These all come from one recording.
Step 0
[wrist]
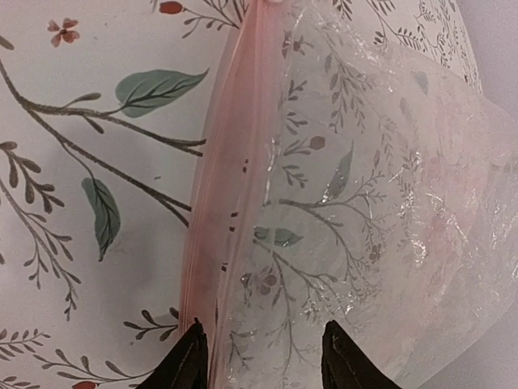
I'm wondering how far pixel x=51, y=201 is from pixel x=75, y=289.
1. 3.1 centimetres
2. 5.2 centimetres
1
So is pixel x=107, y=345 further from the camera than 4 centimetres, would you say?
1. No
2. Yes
2
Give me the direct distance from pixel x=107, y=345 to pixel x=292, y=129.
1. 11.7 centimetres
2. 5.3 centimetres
1
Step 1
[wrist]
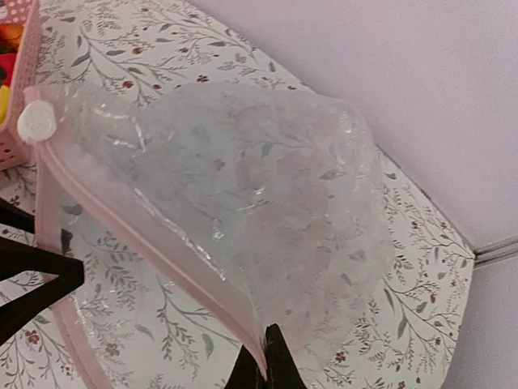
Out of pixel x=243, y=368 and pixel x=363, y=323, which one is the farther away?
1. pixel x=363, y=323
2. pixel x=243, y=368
1
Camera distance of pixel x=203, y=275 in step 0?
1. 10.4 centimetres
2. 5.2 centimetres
1
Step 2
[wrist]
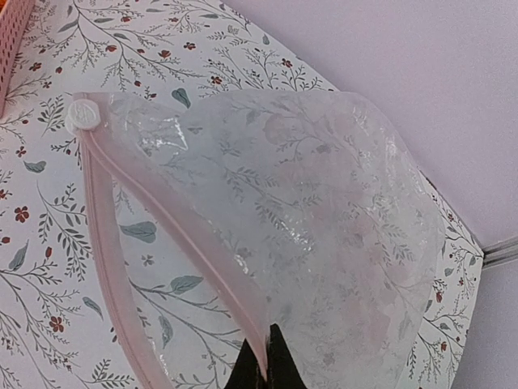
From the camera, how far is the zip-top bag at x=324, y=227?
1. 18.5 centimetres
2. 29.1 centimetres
2
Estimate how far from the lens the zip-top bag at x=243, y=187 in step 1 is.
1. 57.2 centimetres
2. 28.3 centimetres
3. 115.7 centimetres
2
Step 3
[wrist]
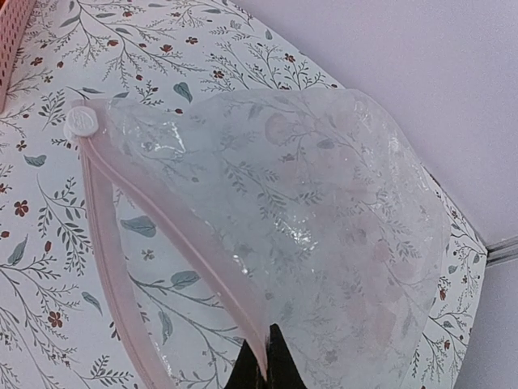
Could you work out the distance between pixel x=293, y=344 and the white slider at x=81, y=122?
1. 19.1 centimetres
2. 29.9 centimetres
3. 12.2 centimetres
2
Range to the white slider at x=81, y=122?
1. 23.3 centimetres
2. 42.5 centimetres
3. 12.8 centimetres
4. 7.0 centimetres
1
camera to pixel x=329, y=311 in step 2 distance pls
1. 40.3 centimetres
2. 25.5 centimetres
2
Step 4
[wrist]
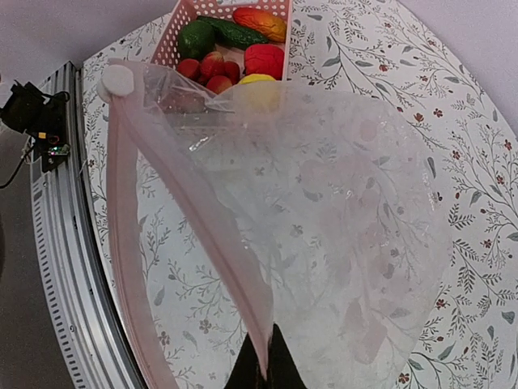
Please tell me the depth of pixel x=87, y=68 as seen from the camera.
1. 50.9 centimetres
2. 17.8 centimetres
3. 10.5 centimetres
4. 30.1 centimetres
1
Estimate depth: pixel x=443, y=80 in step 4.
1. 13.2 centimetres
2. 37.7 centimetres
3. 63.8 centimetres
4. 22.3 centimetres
2
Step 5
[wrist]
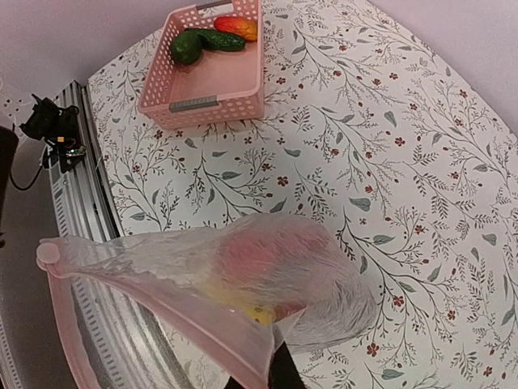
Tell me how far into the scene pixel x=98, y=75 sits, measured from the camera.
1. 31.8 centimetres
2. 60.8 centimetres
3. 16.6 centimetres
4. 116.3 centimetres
2
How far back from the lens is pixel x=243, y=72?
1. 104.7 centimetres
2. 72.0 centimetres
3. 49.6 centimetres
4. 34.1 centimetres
3
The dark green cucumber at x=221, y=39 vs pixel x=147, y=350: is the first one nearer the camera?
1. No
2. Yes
1
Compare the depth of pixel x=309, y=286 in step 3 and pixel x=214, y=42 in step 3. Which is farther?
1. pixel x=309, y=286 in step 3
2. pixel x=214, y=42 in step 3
2
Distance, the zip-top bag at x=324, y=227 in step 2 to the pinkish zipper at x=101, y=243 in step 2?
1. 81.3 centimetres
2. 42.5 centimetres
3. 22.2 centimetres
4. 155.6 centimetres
3
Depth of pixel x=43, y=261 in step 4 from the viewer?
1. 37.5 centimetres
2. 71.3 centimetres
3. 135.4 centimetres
1
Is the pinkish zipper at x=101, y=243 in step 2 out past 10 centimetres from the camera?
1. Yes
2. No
1
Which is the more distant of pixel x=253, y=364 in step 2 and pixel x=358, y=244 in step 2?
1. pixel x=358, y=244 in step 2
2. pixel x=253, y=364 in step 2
1
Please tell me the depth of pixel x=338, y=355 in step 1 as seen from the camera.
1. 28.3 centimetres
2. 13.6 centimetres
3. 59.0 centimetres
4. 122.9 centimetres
1
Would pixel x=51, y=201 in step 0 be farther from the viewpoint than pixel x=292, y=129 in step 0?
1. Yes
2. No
2
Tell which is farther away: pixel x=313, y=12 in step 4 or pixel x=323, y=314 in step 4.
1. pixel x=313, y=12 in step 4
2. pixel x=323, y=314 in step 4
1
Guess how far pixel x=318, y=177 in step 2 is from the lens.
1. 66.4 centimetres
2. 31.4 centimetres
2
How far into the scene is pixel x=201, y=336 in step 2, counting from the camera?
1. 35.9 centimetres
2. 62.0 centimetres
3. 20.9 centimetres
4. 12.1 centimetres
3
